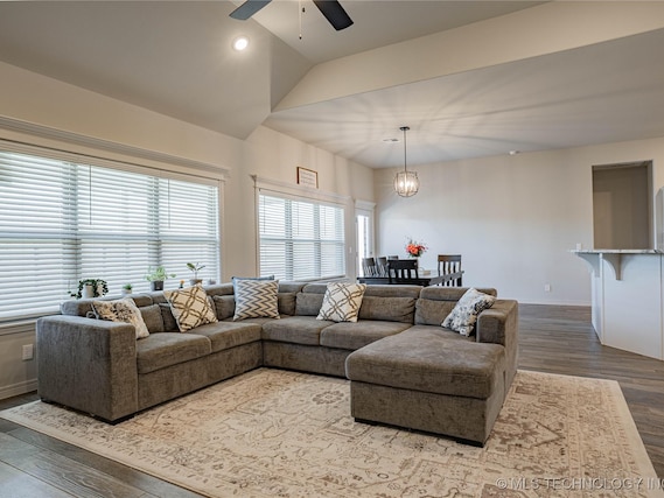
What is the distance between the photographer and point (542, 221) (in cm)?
749

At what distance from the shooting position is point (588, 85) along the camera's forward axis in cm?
442

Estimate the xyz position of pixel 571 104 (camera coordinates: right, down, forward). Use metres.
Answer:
(2.98, -1.80, 5.01)

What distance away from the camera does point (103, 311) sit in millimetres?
3094

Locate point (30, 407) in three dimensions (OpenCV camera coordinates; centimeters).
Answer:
(-223, 118, 302)

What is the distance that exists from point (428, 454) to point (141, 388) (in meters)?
1.96

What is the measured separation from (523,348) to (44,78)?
532 centimetres

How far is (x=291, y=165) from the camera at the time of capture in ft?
21.1

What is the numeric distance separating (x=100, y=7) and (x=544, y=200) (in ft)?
23.8

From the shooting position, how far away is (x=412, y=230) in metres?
8.73

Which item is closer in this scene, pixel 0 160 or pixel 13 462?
pixel 13 462

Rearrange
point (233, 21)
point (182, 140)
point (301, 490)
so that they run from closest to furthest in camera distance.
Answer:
point (301, 490) → point (233, 21) → point (182, 140)

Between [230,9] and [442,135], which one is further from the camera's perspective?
[442,135]

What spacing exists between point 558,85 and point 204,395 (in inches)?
186

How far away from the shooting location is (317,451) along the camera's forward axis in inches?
88.7

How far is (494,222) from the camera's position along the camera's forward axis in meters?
7.91

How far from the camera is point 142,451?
2.29 m

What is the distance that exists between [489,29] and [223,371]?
4.05m

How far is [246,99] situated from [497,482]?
4.53 m

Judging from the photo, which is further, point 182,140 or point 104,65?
point 182,140

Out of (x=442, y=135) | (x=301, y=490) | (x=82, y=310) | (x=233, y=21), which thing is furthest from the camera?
(x=442, y=135)

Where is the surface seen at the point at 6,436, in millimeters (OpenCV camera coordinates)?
(-2037, 1176, 2550)

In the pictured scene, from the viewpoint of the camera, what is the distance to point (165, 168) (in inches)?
179
